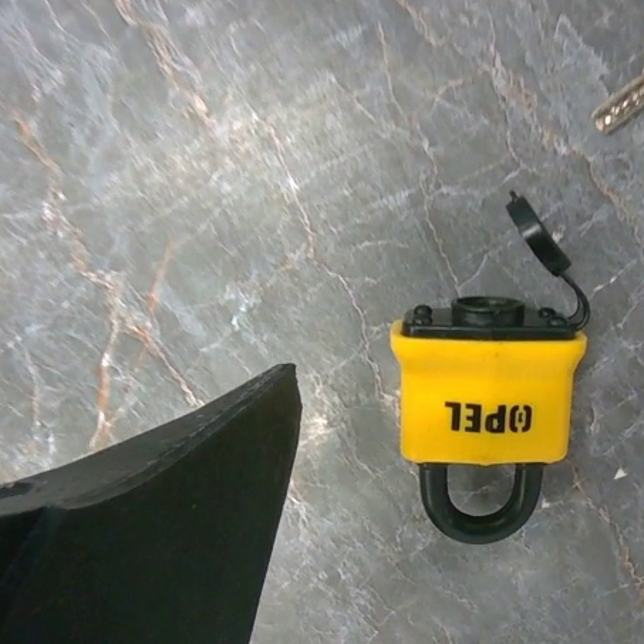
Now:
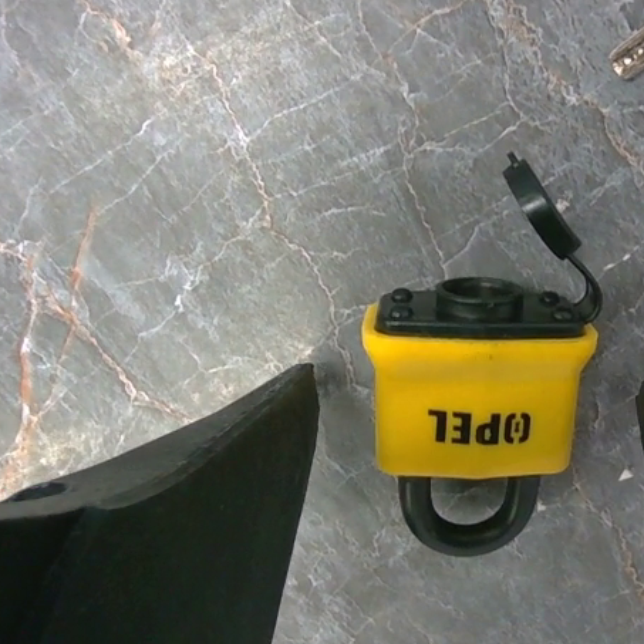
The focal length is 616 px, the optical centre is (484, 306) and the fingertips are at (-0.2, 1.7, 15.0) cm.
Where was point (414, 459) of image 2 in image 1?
[433, 446]
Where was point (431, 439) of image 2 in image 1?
[447, 428]
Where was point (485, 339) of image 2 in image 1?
[492, 340]
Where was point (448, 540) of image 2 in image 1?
[463, 528]
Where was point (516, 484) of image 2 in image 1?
[522, 475]
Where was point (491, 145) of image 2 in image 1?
[496, 188]
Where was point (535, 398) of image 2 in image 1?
[535, 391]
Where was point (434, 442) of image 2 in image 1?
[450, 431]
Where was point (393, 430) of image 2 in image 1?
[414, 420]
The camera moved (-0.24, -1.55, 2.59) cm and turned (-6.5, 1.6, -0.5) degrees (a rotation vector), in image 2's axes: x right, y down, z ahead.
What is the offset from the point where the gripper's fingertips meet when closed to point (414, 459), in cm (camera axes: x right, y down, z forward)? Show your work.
Match in image 1: (433, 446)
Lens distortion: small
With the camera's turn undone = (433, 446) rotated by (6.5, -1.6, 0.5) degrees = (416, 374)
Parallax in y = 374 − 459 = -85 px
Pixels from centre = 374 − 306 = 68 px
Depth = (focal length × move down − pixels from centre × move ahead) / parallax = (616 × (-1.55) − 68 × 2.59) / (-85) = (-954.8 − 176.12) / (-85) = -1130.92 / (-85) = 13.3 cm
Right of the camera = (x − centre x) × depth / focal length = (414 − 484) × 13.3 / 616 = -1.5 cm
Down from the camera = (y − centre y) × depth / focal length = (459 − 306) × 13.3 / 616 = 3.3 cm
Offset = (right, down, depth) − fingertips = (-1.5, 3.3, 13.3) − (-0.2, 1.7, 15.0) = (-1.3, 1.6, -1.7) cm
Would the fingertips close on that exact spot? yes
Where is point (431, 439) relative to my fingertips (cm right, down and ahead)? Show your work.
Match in image 1: (447, 428)
Lens distortion: small
With the camera's turn undone = (447, 428) rotated by (6.5, -1.6, 0.5) degrees = (430, 356)
Parallax in y = 356 − 439 = -83 px
Pixels from centre = 356 − 306 = 50 px
Depth = (focal length × move down − pixels from centre × move ahead) / parallax = (616 × (-1.55) − 50 × 2.59) / (-83) = (-954.8 − 129.5) / (-83) = -1084.3 / (-83) = 13.1 cm
Right of the camera = (x − centre x) × depth / focal length = (431 − 484) × 13.1 / 616 = -1.1 cm
Down from the camera = (y − centre y) × depth / focal length = (439 − 306) × 13.1 / 616 = 2.8 cm
Offset = (right, down, depth) − fingertips = (-1.1, 2.8, 13.1) − (-0.2, 1.7, 15.0) = (-0.9, 1.1, -1.9) cm
Would the fingertips close on that exact spot? yes
